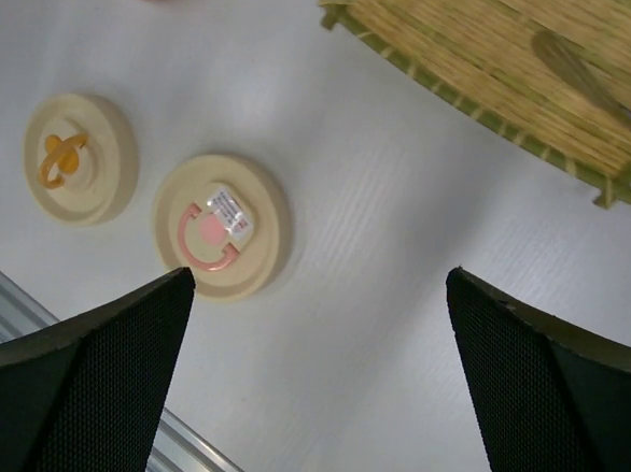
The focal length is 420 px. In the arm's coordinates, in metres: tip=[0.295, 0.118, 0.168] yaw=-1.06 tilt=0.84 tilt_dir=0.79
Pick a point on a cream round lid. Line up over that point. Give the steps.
Cream round lid: at (221, 213)
Where the gripper would land: (386, 231)
Error right in the image ≈ -0.122 m
Error up in the image ≈ 0.011 m
Image right, in the arm's axes = (cos(yaw), sin(yaw)) = (cos(-1.06), sin(-1.06)) = (0.489, -0.872)
Image up, in the arm's axes = (-sin(yaw), cos(yaw)) = (0.872, 0.489)
Move = error right × image right + error up × image up = -0.122 × (0.489, -0.872) + 0.011 × (0.872, 0.489) = (-0.050, 0.112) m
Target = tip + move = (0.295, 0.118) + (-0.050, 0.112) = (0.245, 0.230) m
Distance to move = √((-0.050)² + 0.112²) = 0.123 m
Lined up already (within 0.02 m)? 0.123 ≥ 0.02, so no
